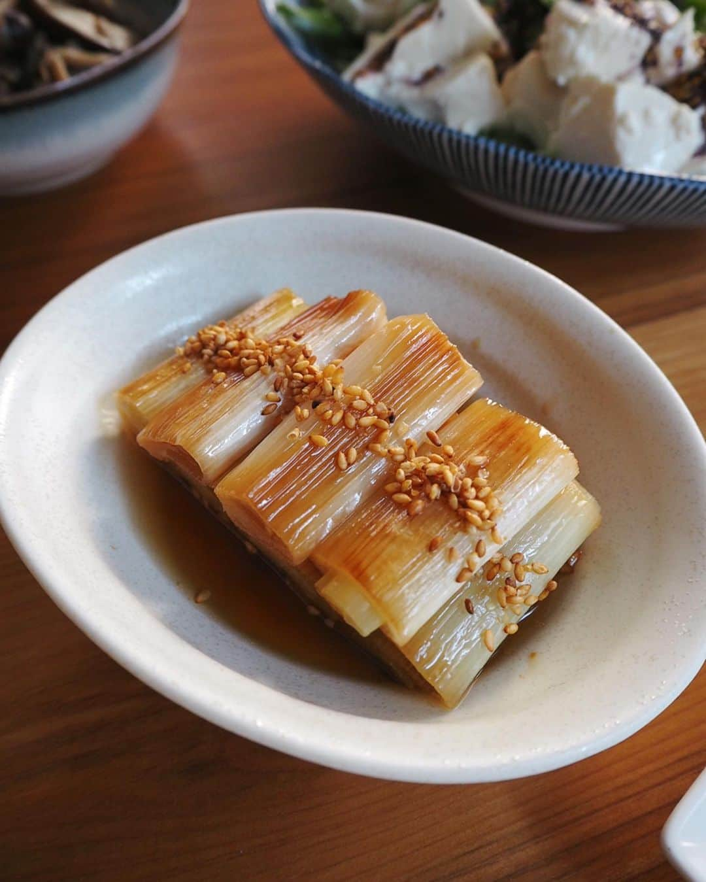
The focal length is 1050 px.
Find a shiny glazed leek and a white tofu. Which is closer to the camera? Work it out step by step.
Shiny glazed leek: pixel (311, 476), depth ≈ 19.8 cm
White tofu: pixel (627, 127), depth ≈ 26.7 cm
Compare the depths: 19.8 < 26.7
Closer: shiny glazed leek
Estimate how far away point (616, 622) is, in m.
0.193
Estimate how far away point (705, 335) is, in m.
0.271
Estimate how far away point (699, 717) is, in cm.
20.3
